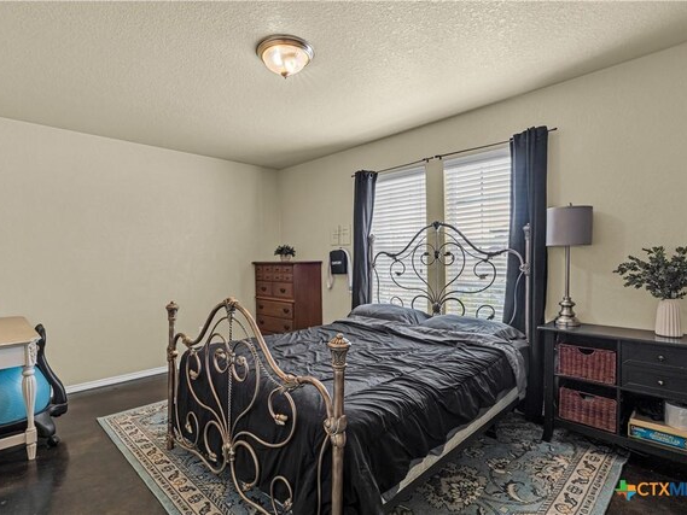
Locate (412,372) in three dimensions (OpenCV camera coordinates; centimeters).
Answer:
(40, 67, 221)

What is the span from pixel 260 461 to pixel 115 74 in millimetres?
2707

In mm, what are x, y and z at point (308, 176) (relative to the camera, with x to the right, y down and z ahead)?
(-492, -1123, 5241)

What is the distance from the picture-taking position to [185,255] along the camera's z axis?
4686mm

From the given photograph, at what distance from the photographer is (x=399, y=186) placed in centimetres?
417

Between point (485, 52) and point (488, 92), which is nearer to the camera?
point (485, 52)

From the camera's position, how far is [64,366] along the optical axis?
3.77 m

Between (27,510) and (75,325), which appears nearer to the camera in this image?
(27,510)

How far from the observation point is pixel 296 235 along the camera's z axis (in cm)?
544

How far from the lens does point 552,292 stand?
10.0ft

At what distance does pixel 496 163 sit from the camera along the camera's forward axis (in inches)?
133

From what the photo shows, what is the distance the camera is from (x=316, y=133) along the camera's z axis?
13.3 ft

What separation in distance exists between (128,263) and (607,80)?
188 inches

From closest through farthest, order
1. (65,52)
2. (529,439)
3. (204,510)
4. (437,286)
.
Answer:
1. (204,510)
2. (65,52)
3. (529,439)
4. (437,286)

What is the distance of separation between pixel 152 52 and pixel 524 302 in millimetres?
3240

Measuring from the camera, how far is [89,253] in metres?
3.94

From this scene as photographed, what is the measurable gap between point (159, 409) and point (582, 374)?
3.34 m

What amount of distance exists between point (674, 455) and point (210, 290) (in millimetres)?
4590

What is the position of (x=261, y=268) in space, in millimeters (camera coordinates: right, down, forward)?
(-1141, 150, 5201)

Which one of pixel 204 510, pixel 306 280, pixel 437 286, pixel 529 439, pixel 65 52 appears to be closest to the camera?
pixel 204 510

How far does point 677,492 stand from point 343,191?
3.84 meters

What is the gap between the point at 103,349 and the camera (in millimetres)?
4018

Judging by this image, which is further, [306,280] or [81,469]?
[306,280]
